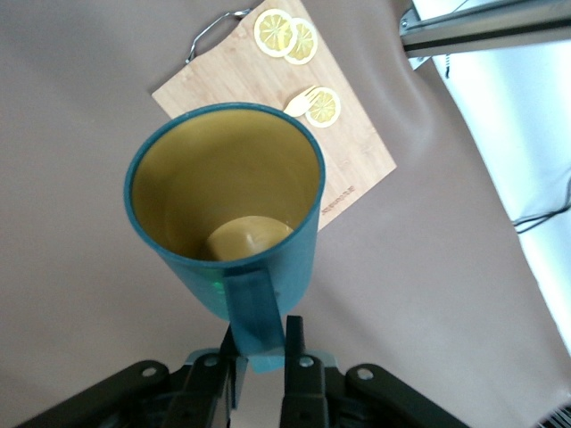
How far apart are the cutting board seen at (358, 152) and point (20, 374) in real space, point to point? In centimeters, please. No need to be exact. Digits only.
66

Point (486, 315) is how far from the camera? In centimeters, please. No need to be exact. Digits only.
83

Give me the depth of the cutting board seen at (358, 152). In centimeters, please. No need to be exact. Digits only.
58

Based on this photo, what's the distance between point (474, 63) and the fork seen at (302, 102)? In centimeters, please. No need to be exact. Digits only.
32

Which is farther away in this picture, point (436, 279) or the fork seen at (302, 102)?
point (436, 279)

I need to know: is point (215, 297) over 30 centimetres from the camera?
No

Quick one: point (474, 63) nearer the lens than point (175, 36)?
No

